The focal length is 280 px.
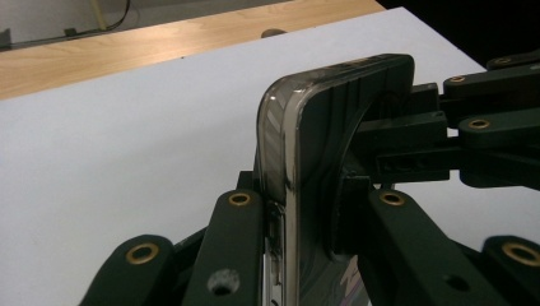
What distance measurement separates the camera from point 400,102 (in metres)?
0.110

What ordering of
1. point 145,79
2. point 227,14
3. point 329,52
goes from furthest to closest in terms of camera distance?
point 227,14, point 329,52, point 145,79

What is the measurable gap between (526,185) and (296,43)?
342 millimetres

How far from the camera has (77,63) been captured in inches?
12.80

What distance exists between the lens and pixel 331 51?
1.237 ft

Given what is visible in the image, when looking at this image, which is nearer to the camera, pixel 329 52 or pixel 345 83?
pixel 345 83

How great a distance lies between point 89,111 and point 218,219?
0.263 m

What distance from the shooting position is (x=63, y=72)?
315 millimetres

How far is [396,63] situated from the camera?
4.01 inches

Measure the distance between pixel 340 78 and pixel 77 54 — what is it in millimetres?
376

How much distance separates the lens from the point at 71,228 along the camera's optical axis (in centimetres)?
20.6

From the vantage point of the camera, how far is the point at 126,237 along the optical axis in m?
0.208

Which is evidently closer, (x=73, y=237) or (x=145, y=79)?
(x=73, y=237)

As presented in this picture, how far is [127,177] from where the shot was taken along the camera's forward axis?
235 mm

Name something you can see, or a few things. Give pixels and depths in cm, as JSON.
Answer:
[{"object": "phone", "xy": [331, 158], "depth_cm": 7.7}]

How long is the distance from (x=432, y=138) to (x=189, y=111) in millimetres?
240

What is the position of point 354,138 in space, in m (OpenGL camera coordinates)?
(0.026, 0.004, -0.084)

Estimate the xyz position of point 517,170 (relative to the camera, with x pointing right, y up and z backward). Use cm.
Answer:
(6.5, -0.4, -7.2)
